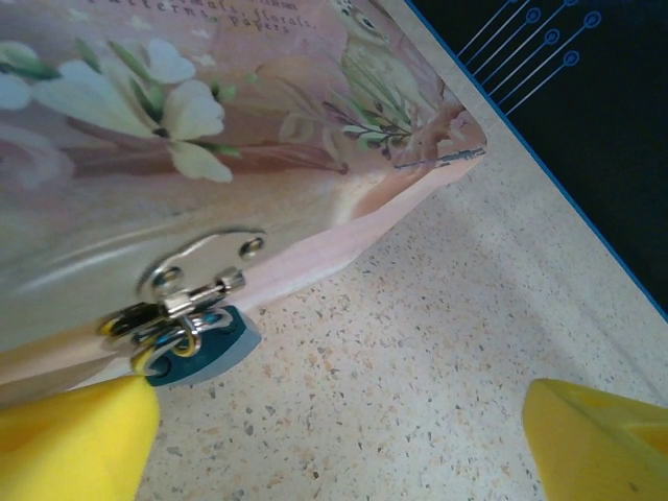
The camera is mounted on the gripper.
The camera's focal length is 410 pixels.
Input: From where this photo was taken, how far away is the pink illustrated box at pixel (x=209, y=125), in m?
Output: ~0.068 m
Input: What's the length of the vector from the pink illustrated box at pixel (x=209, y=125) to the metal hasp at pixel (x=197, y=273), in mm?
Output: ~25 mm
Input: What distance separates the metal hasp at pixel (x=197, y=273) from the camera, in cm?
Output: ~6.9 cm
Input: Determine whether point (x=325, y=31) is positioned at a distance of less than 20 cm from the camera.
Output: yes
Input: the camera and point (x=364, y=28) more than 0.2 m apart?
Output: no
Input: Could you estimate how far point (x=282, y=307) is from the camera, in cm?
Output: ~16.2 cm
